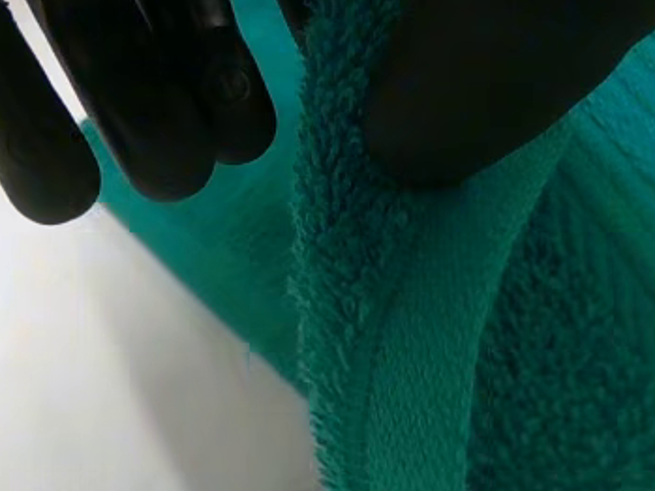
Depth estimate for pixel (27, 482), please. (Unit: cm)
21.0
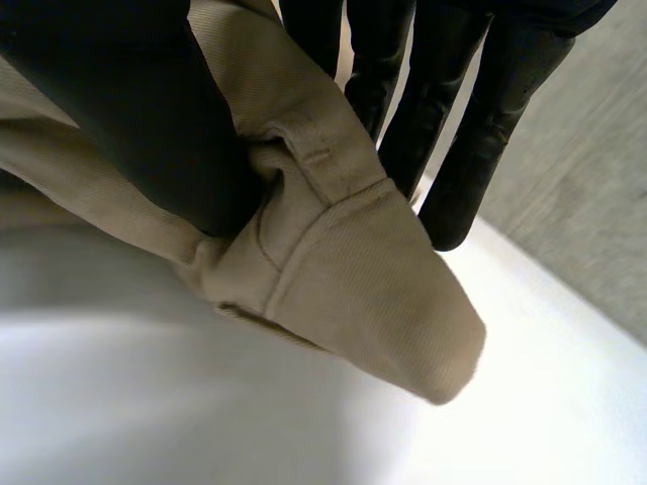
Depth estimate for pixel (569, 79), please. (Unit: cm)
56.4
